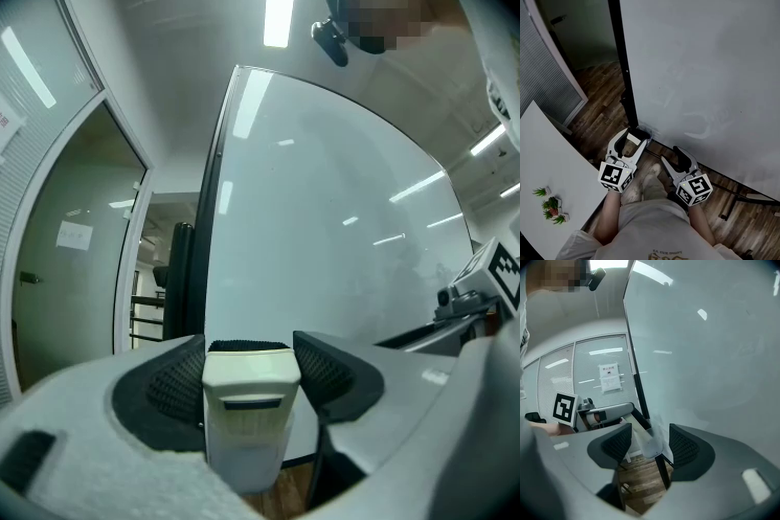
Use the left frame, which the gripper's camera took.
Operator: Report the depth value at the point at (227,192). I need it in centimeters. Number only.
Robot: 18.1
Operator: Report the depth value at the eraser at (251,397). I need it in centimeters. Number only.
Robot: 6.1
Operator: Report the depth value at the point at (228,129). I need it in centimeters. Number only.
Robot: 20.6
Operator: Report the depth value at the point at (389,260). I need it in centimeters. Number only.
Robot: 22.5
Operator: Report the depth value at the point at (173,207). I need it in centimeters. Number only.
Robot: 249.2
